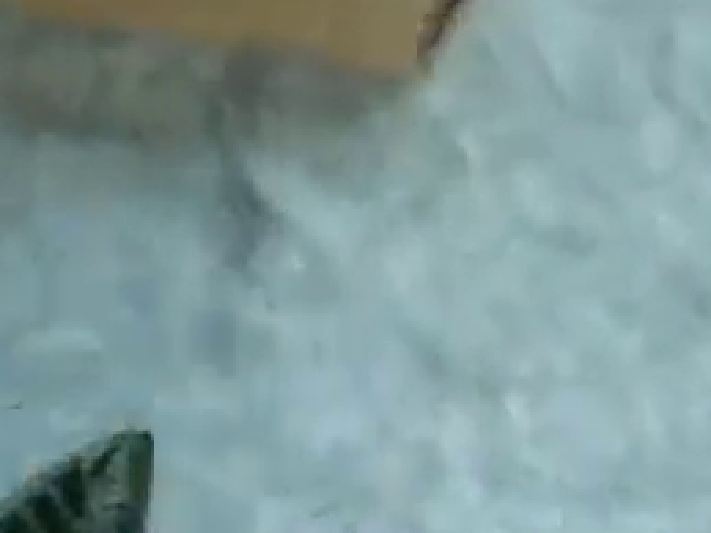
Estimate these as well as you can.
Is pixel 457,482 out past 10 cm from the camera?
yep
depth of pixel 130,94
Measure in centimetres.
That's 21.5 cm.
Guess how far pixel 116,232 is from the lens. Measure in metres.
Somewhere near 0.207 m.
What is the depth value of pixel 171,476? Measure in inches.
I'd estimate 7.7 in.
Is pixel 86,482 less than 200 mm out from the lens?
yep
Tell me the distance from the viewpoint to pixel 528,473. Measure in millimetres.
It's roughly 203 mm from the lens.
